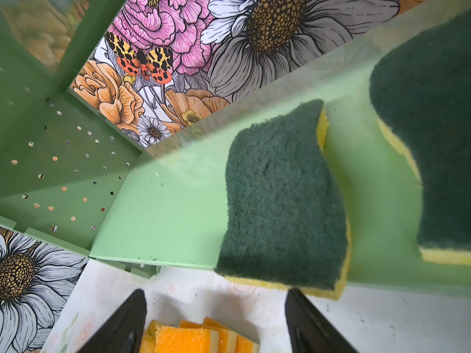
Query: If this image loads line by line from the top down, which of the dark sponge seen at x=437, y=80 or the dark-green-topped sponge seen at x=286, y=240 appears on screen first?
Result: The dark sponge.
Query: Which side of the photo, bottom or top, should a crop start from so that the dark sponge seen at x=437, y=80 disappears before the dark-green-topped sponge seen at x=286, y=240?
Result: Top.
Query: Tap the dark-green-topped sponge seen at x=286, y=240 on its left side, camera view. Does the dark-green-topped sponge seen at x=286, y=240 end up farther or closer, relative to the dark sponge seen at x=437, y=80?
Result: Closer.
Query: Suppose a hand presses on the camera-view right side of the dark sponge seen at x=437, y=80 and shoves it sideways; will the dark sponge seen at x=437, y=80 go toward the gripper or away from the gripper?
Result: Toward the gripper.
